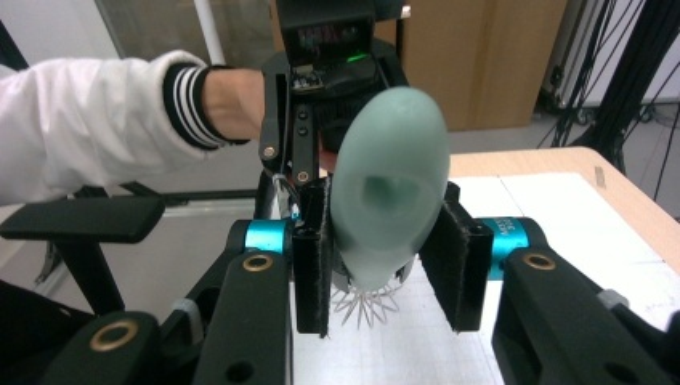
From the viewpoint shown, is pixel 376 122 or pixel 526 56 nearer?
pixel 376 122

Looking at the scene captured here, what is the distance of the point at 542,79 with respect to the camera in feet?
6.709

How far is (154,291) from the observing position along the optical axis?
1250 mm

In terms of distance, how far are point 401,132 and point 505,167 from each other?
62.9 centimetres

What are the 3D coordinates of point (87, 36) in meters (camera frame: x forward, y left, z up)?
(1.858, 1.356, 0.837)

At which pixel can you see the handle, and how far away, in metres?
[392,191], 0.074 metres

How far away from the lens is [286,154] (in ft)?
0.551

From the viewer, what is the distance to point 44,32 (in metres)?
1.828

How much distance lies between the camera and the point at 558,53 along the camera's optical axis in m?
1.920

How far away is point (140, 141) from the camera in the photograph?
322 millimetres

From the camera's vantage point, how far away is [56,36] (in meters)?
1.844

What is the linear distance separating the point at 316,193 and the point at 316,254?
0.026m

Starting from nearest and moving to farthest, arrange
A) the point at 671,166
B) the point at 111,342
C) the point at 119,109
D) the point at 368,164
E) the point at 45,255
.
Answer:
the point at 111,342 → the point at 368,164 → the point at 119,109 → the point at 45,255 → the point at 671,166

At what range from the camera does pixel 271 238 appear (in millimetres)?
82

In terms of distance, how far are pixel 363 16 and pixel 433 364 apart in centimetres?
32.5

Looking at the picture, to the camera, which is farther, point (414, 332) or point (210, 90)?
point (414, 332)

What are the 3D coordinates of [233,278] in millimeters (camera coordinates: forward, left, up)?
(62, 19, -15)

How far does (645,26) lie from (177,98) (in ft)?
4.649
